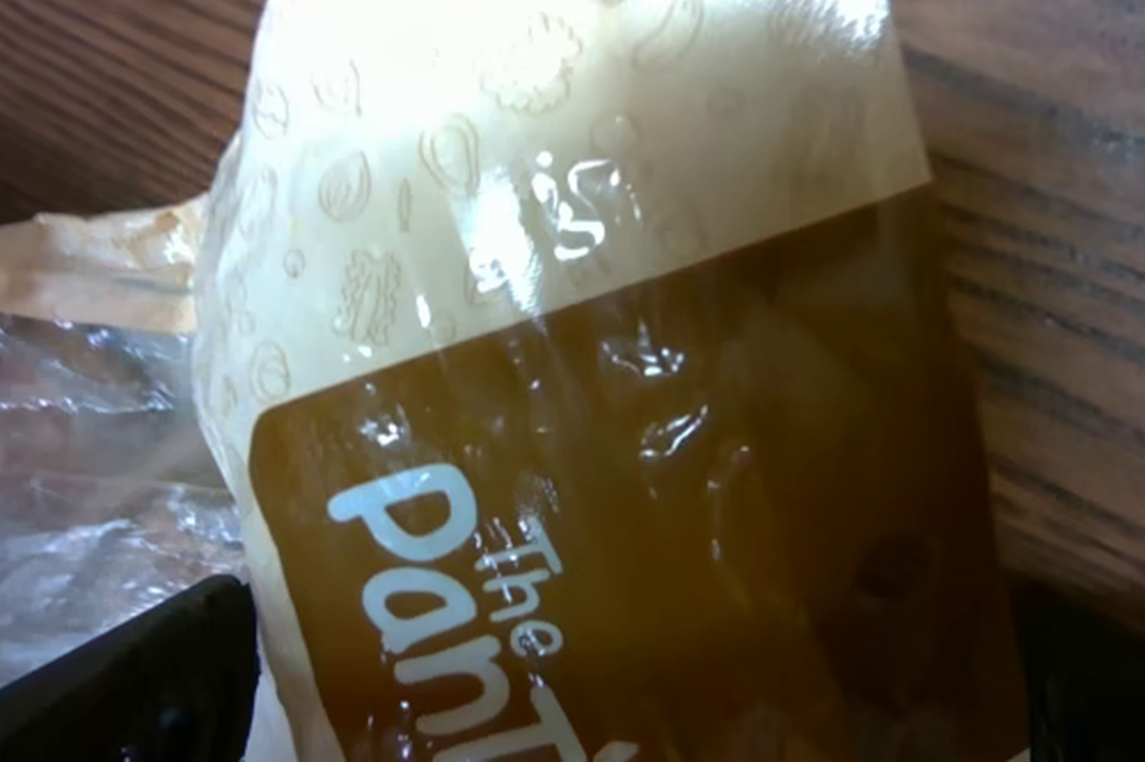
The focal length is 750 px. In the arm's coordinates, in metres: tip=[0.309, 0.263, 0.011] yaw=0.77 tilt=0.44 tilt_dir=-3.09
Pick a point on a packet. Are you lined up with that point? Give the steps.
Packet: at (585, 387)
Going straight down, the gripper lands at: (644, 619)
Error right in the image ≈ -0.003 m
Error up in the image ≈ 0.032 m
Image right, in the arm's axes = (cos(yaw), sin(yaw)) = (cos(0.77), sin(0.77)) = (0.718, 0.696)
Image up, in the arm's axes = (-sin(yaw), cos(yaw)) = (-0.696, 0.718)
Move = error right * image right + error up * image up = -0.003 * (0.718, 0.696) + 0.032 * (-0.696, 0.718) = (-0.024, 0.021) m
Goal = tip + move = (0.309, 0.263) + (-0.024, 0.021) = (0.285, 0.284) m
Length of the move = sqrt((-0.024)^2 + 0.021^2) = 0.032 m
Lined up (within 0.02 m)? 0.032 >= 0.02, so no
